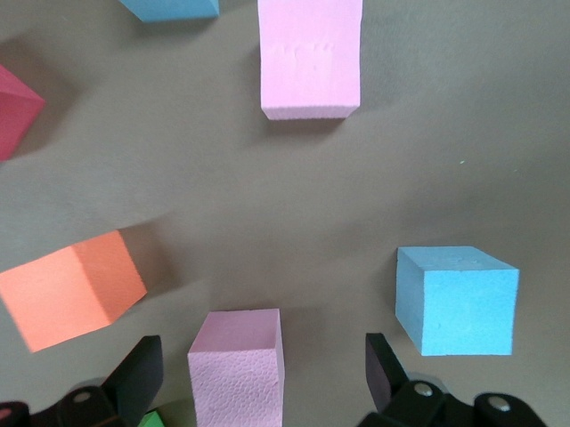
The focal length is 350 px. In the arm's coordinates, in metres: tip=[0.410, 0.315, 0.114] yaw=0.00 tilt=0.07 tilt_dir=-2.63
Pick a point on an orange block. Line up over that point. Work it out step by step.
Orange block: pixel (68, 294)
Spot straight below the gripper: (282, 265)
Error right in the image ≈ -0.139 m
Error up in the image ≈ -0.001 m
Image right, in the arm's axes = (cos(yaw), sin(yaw)) = (cos(0.00), sin(0.00)) = (1.000, 0.000)
Image up, in the arm's axes = (-sin(yaw), cos(yaw)) = (0.000, 1.000)
Move = error right · image right + error up · image up = -0.139 · (1.000, 0.000) + (-0.001) · (0.000, 1.000) = (-0.139, -0.001) m
New position = tip + move = (0.410, 0.315) + (-0.139, -0.001) = (0.271, 0.314) m
Distance to move = √((-0.139)² + (-0.001)²) = 0.139 m
Lined up before moving (within 0.02 m)? 0.139 ≥ 0.02, so no
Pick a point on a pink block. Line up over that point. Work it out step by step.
Pink block: pixel (236, 365)
Spot straight below the gripper: (282, 265)
Error right in the image ≈ -0.027 m
Error up in the image ≈ -0.051 m
Image right, in the arm's axes = (cos(yaw), sin(yaw)) = (cos(0.00), sin(0.00)) = (1.000, 0.000)
Image up, in the arm's axes = (-sin(yaw), cos(yaw)) = (0.000, 1.000)
Move = error right · image right + error up · image up = -0.027 · (1.000, 0.000) + (-0.051) · (0.000, 1.000) = (-0.027, -0.051) m
New position = tip + move = (0.410, 0.315) + (-0.027, -0.051) = (0.383, 0.264) m
Distance to move = √((-0.027)² + (-0.051)²) = 0.058 m
Lined up before moving (within 0.02 m)? 0.058 ≥ 0.02, so no
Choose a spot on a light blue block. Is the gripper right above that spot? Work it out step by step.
Light blue block: pixel (456, 293)
Spot straight below the gripper: (282, 265)
Error right in the image ≈ 0.116 m
Error up in the image ≈ -0.001 m
Image right, in the arm's axes = (cos(yaw), sin(yaw)) = (cos(0.00), sin(0.00)) = (1.000, 0.000)
Image up, in the arm's axes = (-sin(yaw), cos(yaw)) = (0.000, 1.000)
Move = error right · image right + error up · image up = 0.116 · (1.000, 0.000) + (-0.001) · (0.000, 1.000) = (0.116, -0.001) m
New position = tip + move = (0.410, 0.315) + (0.116, -0.001) = (0.526, 0.314) m
Distance to move = √(0.116² + (-0.001)²) = 0.116 m
Lined up (within 0.02 m)? 0.116 ≥ 0.02, so no
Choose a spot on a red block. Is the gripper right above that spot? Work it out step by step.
Red block: pixel (22, 104)
Spot straight below the gripper: (282, 265)
Error right in the image ≈ -0.187 m
Error up in the image ≈ 0.128 m
Image right, in the arm's axes = (cos(yaw), sin(yaw)) = (cos(0.00), sin(0.00)) = (1.000, 0.000)
Image up, in the arm's axes = (-sin(yaw), cos(yaw)) = (0.000, 1.000)
Move = error right · image right + error up · image up = -0.187 · (1.000, 0.000) + 0.128 · (0.000, 1.000) = (-0.187, 0.128) m
New position = tip + move = (0.410, 0.315) + (-0.187, 0.128) = (0.223, 0.443) m
Distance to move = √((-0.187)² + 0.128²) = 0.227 m
Lined up (within 0.02 m)? 0.227 ≥ 0.02, so no
